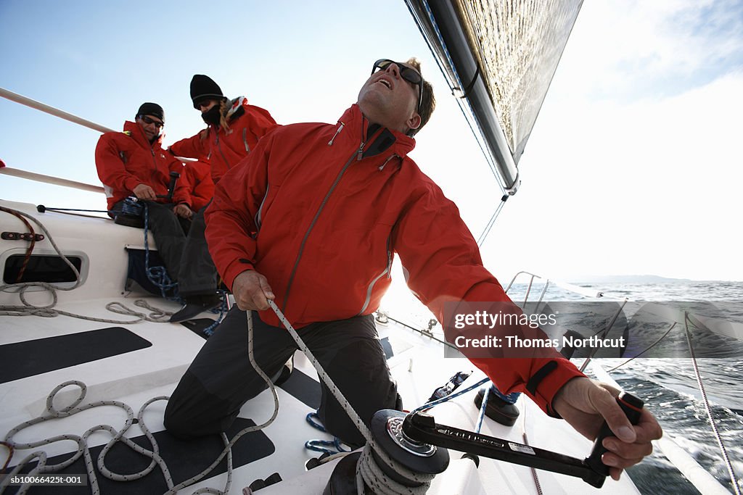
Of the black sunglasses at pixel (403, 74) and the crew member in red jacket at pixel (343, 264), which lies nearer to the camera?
I'd say the crew member in red jacket.
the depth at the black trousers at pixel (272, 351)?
It's 96.2 centimetres away.
